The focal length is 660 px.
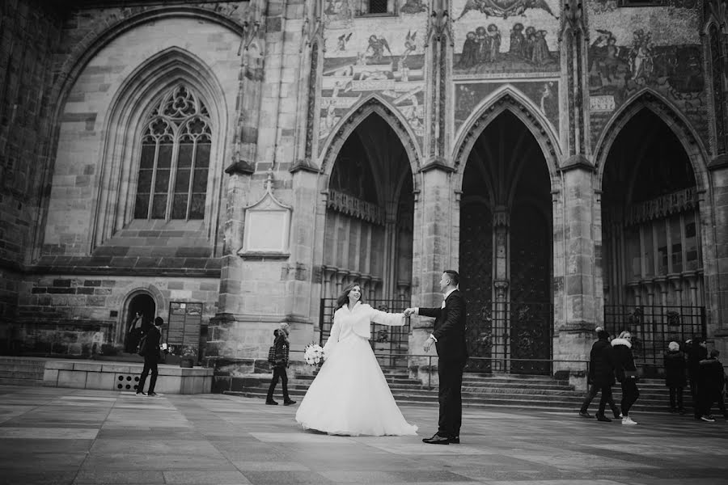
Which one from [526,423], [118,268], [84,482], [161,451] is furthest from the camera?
[118,268]

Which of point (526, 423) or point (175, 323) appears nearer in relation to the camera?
point (526, 423)

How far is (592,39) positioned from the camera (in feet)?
55.7

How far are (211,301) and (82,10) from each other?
35.4 feet

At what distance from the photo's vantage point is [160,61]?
69.8 ft

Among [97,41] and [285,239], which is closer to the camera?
[285,239]

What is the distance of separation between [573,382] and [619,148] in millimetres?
7971

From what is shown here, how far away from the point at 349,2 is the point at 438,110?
418 cm

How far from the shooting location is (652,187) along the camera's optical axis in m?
18.7

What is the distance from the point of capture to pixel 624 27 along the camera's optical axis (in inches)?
668

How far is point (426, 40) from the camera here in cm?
1744

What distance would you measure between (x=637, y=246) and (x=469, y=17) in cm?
801

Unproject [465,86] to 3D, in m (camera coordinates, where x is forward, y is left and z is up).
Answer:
(17.16, -2.65, 4.06)

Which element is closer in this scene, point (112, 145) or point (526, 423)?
point (526, 423)

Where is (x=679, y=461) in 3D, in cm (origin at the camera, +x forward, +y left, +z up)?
(565, -270, -188)

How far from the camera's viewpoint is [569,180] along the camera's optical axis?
1625cm

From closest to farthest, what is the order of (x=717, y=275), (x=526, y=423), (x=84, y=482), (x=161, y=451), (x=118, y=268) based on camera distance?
(x=84, y=482)
(x=161, y=451)
(x=526, y=423)
(x=717, y=275)
(x=118, y=268)

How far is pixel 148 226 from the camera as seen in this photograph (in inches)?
810

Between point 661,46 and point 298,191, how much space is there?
392 inches

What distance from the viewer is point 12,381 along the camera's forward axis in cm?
1512

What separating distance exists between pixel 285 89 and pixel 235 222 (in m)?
3.90

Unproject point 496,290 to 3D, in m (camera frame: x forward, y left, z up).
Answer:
(19.45, -3.91, -1.42)

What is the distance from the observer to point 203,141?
21.1 metres
